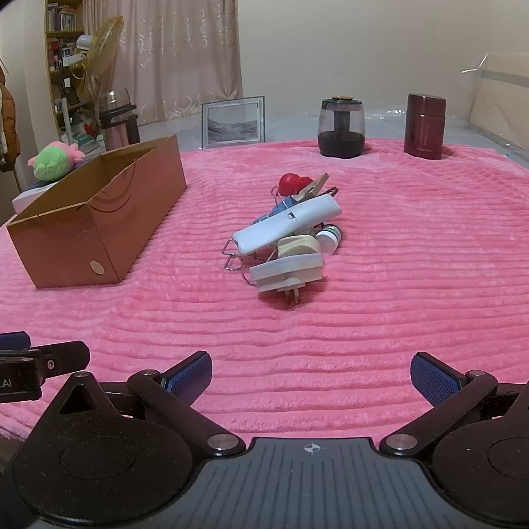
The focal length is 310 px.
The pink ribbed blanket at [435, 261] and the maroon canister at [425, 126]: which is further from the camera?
The maroon canister
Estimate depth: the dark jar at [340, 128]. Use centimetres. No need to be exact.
Approx. 71 centimetres
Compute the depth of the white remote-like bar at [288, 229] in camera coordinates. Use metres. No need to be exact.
Approx. 0.38 metres
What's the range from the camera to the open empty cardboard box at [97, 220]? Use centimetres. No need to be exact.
Approx. 31 centimetres
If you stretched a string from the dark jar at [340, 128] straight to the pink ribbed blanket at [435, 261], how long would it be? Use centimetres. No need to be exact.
Approx. 49 centimetres
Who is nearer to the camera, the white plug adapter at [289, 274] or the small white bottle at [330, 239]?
The white plug adapter
